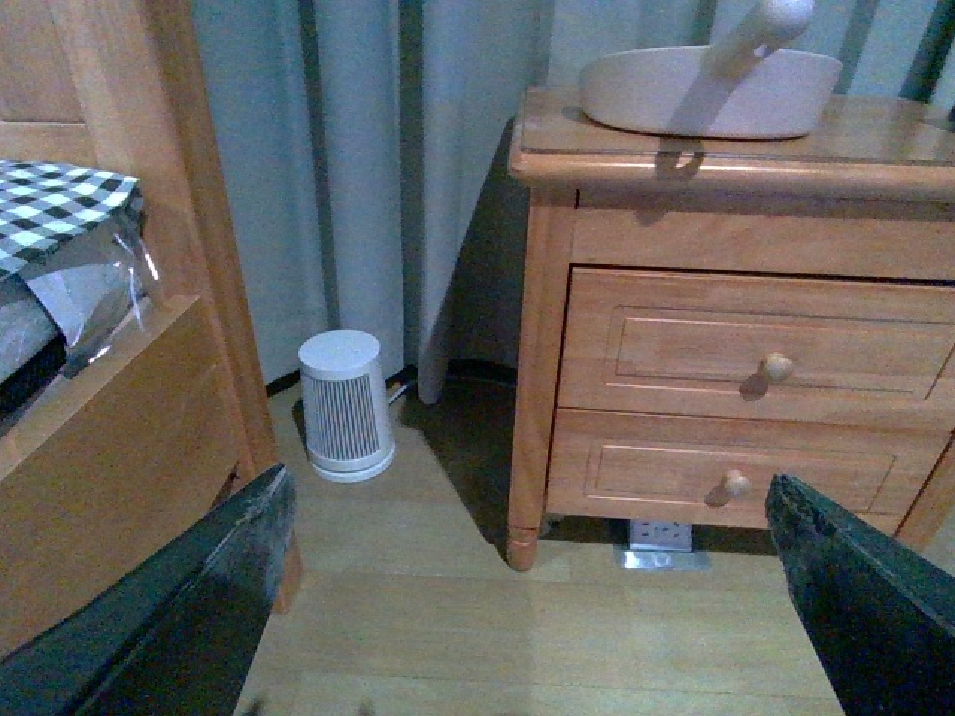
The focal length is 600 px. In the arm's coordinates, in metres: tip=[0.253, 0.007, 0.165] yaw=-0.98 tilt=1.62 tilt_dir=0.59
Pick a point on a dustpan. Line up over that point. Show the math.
Dustpan: at (711, 87)
Going straight down, the gripper lands: below the image
Error right in the image ≈ 0.168 m
Error up in the image ≈ 0.408 m
Image right, in the arm's axes = (cos(yaw), sin(yaw)) = (cos(-0.98), sin(-0.98)) = (0.557, -0.830)
Image up, in the arm's axes = (-sin(yaw), cos(yaw)) = (0.830, 0.557)
Move = error right × image right + error up × image up = 0.168 × (0.557, -0.830) + 0.408 × (0.830, 0.557) = (0.432, 0.088) m
Target = tip + move = (0.253, 0.007) + (0.432, 0.088) = (0.685, 0.095) m
Length of the move = √(0.432² + 0.088²) = 0.441 m
Lined up already (within 0.02 m)? 0.441 ≥ 0.02, so no
